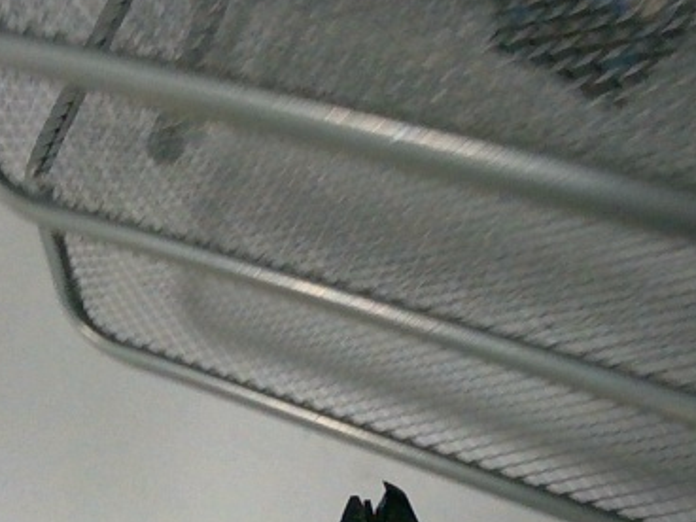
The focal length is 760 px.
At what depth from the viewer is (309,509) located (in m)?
0.232

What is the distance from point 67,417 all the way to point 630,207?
20.9 centimetres

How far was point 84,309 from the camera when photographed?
0.728ft

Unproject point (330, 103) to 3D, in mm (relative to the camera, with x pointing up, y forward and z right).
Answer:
(23, 113, -3)

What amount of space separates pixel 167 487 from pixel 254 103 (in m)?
0.166

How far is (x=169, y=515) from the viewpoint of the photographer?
0.776ft

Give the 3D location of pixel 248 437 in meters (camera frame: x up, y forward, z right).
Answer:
(-0.058, 0.242, -0.033)

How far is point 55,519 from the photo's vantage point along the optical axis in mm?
240

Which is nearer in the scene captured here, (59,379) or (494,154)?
(494,154)

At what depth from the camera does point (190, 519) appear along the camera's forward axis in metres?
0.235

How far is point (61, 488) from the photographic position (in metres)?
0.243

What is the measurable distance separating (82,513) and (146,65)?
6.99 inches

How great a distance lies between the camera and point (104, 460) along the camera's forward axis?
0.245m

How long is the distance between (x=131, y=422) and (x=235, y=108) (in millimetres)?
165

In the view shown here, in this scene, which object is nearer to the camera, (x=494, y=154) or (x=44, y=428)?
(x=494, y=154)

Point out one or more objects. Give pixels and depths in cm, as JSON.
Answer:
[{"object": "rack", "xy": [335, 118], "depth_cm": 11.1}]

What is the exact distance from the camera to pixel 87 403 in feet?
0.827
